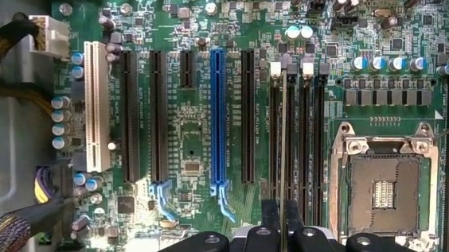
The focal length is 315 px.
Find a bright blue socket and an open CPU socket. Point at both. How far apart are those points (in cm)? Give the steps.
Bright blue socket: pixel (217, 122), depth ≈ 20.8 cm
Open CPU socket: pixel (387, 188), depth ≈ 21.9 cm
Difference in the image plane ≈ 12.7 cm
Depth difference = 21.9 - 20.8 = 1.1 cm
Straight-line distance = √(difference in the image plane² + depth difference²) = √(12.7² + 1.1²) = 12.7 cm
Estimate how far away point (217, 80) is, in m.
0.207
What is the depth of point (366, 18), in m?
0.214
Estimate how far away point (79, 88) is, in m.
0.209
